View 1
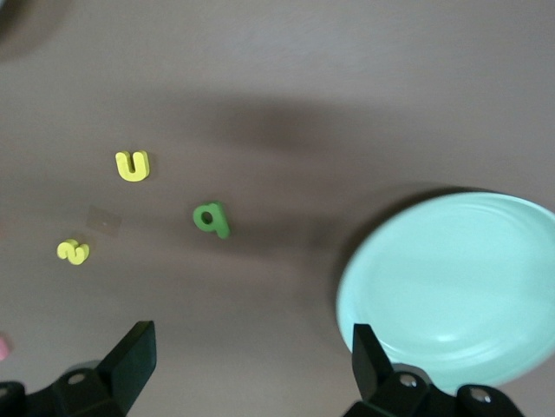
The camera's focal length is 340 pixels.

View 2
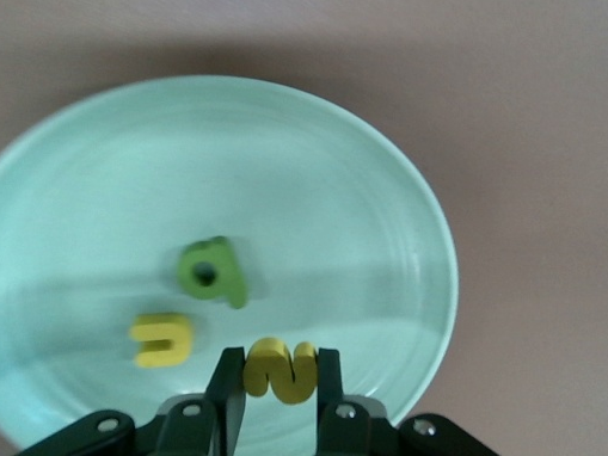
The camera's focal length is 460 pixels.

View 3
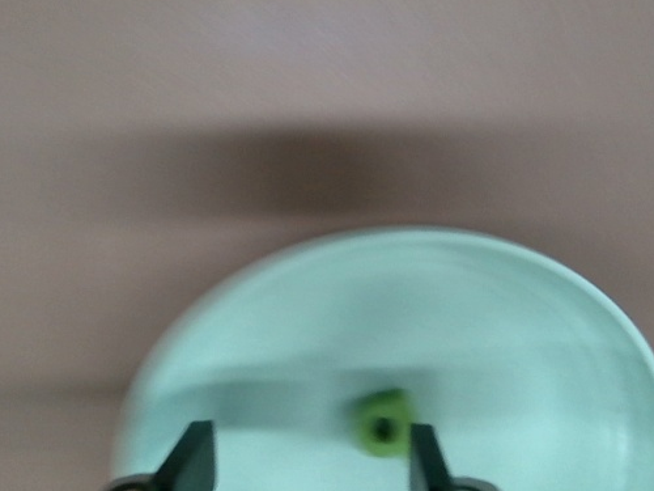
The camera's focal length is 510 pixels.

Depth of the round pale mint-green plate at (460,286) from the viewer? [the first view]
The round pale mint-green plate at (460,286) appears at a camera distance of 0.291m.
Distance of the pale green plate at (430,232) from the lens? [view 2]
From where the picture was taken, the pale green plate at (430,232) is about 0.190m away.
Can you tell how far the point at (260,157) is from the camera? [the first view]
The scene depth at the point at (260,157) is 0.267m.
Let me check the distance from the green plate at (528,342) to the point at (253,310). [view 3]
In the real scene, the green plate at (528,342) and the point at (253,310) are separated by 0.104m, point to point.
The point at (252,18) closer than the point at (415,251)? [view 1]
yes
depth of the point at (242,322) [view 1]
In camera coordinates, the point at (242,322) has a depth of 0.326m.
